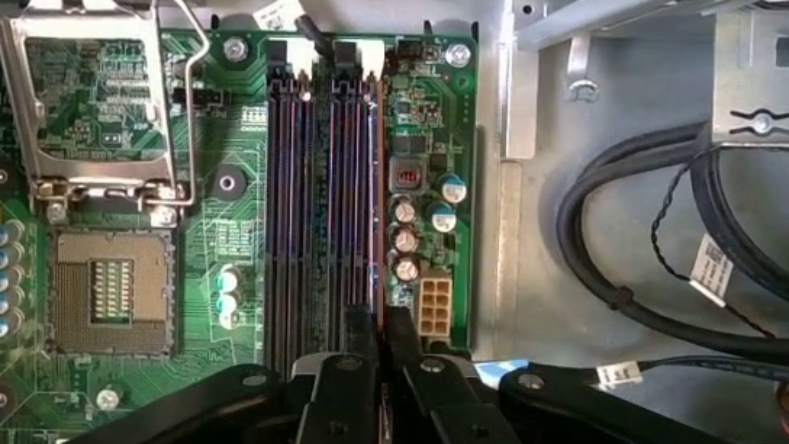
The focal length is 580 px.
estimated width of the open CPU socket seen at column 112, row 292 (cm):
4.1
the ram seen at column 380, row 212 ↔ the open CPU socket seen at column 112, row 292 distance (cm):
9.3
